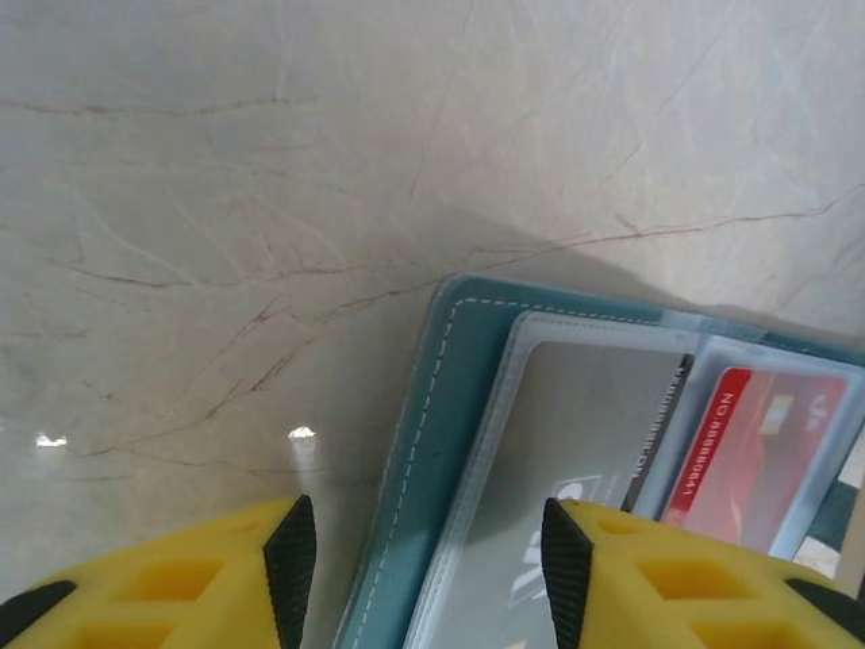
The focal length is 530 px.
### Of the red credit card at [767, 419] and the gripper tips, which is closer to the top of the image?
the red credit card at [767, 419]

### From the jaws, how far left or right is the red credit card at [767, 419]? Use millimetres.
right: 84

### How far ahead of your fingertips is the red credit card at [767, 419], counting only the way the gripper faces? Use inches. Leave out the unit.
1.5

